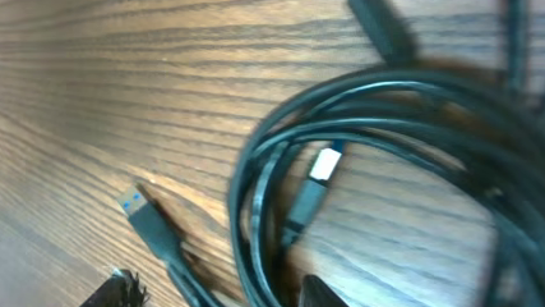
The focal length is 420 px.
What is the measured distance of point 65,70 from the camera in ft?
0.699

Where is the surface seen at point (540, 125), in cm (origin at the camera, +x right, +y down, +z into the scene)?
(7.3, -0.8, 12.1)

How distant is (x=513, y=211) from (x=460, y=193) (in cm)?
1.8

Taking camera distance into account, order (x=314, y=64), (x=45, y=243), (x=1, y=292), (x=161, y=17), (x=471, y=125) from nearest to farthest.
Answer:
(x=471, y=125) < (x=314, y=64) < (x=161, y=17) < (x=45, y=243) < (x=1, y=292)

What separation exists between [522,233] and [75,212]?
0.212 m

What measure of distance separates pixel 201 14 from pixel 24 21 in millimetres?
129

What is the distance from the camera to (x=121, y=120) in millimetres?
199

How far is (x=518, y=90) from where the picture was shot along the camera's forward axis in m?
0.123

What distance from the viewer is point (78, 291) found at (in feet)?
0.792

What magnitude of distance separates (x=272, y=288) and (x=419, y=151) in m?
0.076

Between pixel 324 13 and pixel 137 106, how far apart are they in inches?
3.90

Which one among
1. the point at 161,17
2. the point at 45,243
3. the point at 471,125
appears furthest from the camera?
the point at 45,243

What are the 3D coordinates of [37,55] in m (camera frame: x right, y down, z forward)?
(-0.135, -0.056, 0.223)

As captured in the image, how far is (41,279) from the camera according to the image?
0.260 meters

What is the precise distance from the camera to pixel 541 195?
4.50 inches

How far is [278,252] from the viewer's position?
16.6 cm

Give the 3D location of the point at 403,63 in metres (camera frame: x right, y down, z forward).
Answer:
(0.041, -0.028, 0.135)

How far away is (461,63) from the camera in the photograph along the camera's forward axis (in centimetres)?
12.8

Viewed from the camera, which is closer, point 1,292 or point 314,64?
point 314,64

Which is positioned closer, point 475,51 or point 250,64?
point 475,51

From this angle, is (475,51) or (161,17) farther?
(161,17)

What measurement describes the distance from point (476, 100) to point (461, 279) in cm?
5.8

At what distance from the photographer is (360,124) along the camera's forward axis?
0.134 metres
